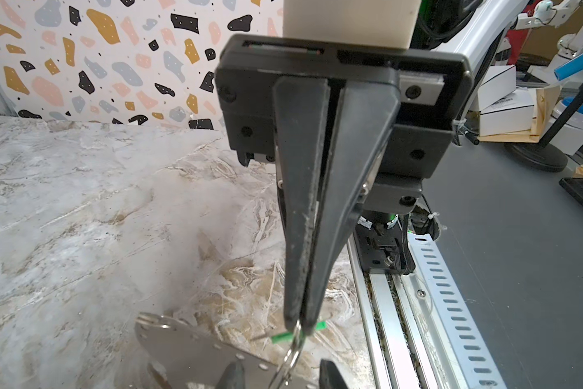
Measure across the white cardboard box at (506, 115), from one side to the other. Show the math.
Real span ≈ 7.4 cm
Edges: (504, 97), (509, 132)
Span in the image = √((509 - 504)² + (132 - 97)²) = 35 px
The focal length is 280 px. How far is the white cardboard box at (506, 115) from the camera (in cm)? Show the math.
Distance = focal length × real span / span in the image = 280 × 7.4 / 35 = 59.2 cm
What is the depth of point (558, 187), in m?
0.542
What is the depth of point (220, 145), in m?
0.562
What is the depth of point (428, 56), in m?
0.111
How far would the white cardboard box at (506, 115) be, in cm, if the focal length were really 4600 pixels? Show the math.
Distance = focal length × real span / span in the image = 4600 × 7.4 / 35 = 972.6 cm
